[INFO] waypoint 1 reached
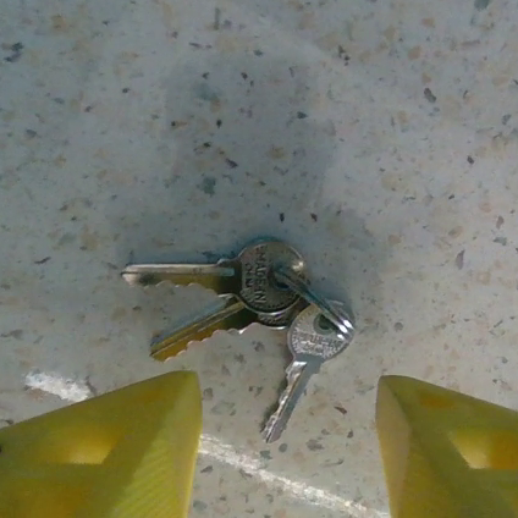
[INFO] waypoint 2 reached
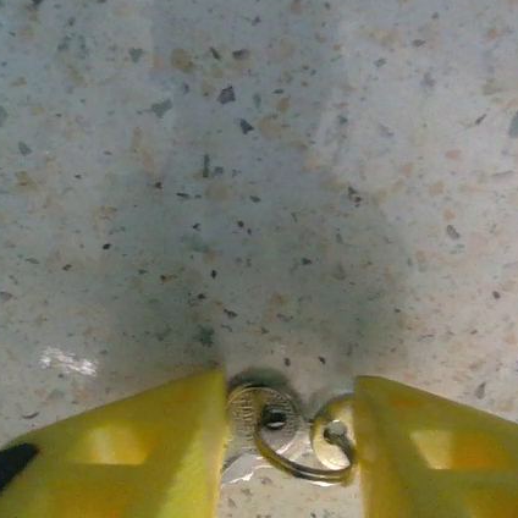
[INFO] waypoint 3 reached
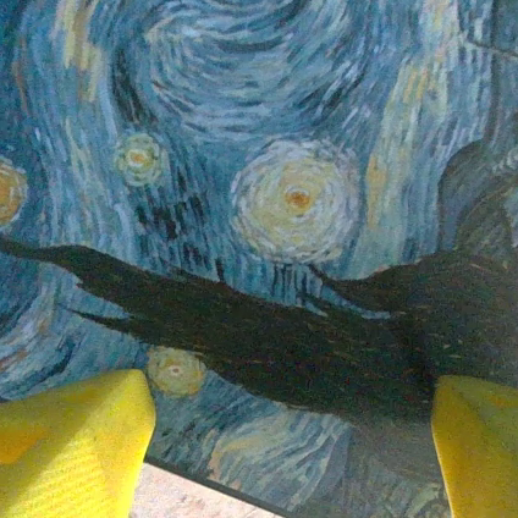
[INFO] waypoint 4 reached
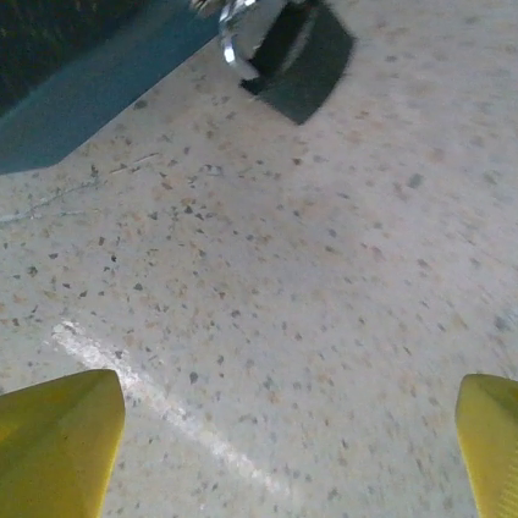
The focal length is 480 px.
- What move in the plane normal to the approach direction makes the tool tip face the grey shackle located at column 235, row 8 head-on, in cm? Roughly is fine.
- 1 cm left and 7 cm up, then it's aligned.
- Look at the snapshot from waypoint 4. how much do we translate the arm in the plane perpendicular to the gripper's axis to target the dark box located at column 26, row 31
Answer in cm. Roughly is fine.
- 4 cm left and 7 cm up to line up with the dark box located at column 26, row 31.
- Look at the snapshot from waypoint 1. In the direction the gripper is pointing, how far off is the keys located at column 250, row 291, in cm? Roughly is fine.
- Approx. 2 cm.
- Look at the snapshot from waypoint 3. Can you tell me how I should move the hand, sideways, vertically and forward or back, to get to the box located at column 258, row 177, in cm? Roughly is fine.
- Travel 1 cm left, 4 cm up and 1 cm forward.
